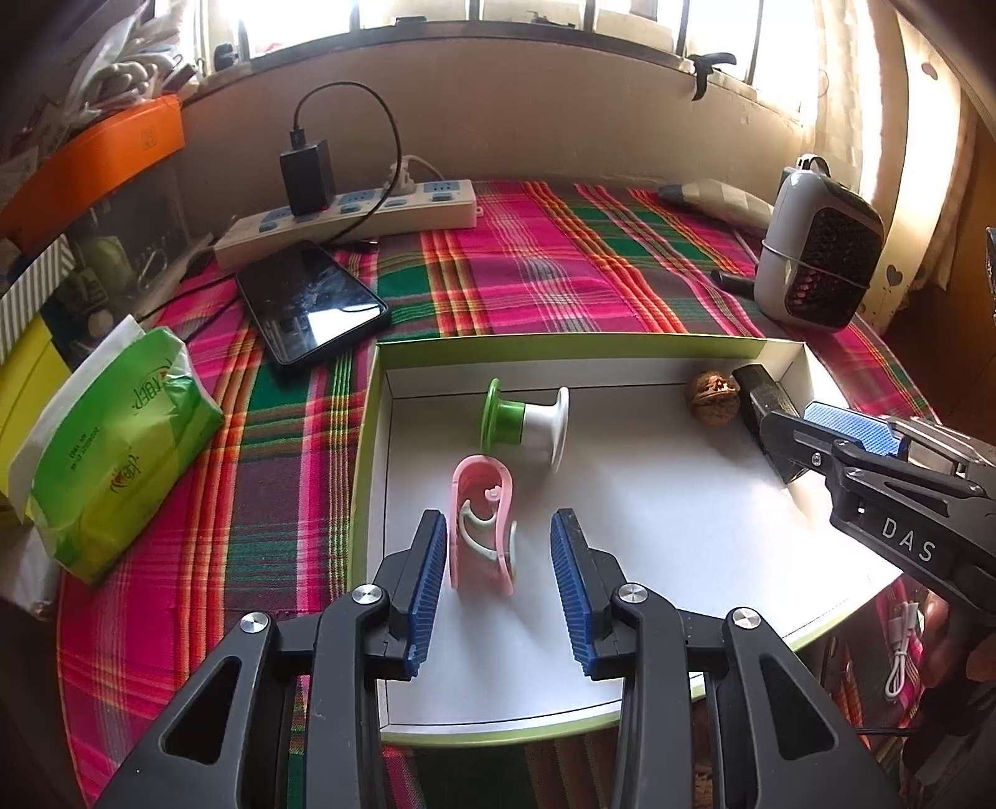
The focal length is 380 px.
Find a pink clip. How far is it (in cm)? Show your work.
Position in the image: (482, 481)
Endpoints: (480, 568), (484, 455)
Size in the image = √((484 − 480)² + (568 − 455)²) = 113 px
Actual size ≈ 4.2 cm
Depth = focal length × actual size ÷ size in the image = 380 × 4.2 ÷ 113 = 14.1 cm
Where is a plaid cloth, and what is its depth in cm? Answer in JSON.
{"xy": [250, 529], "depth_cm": 13.8}
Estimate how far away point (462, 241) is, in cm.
28.6
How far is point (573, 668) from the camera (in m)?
0.112
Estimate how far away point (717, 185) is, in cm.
35.0
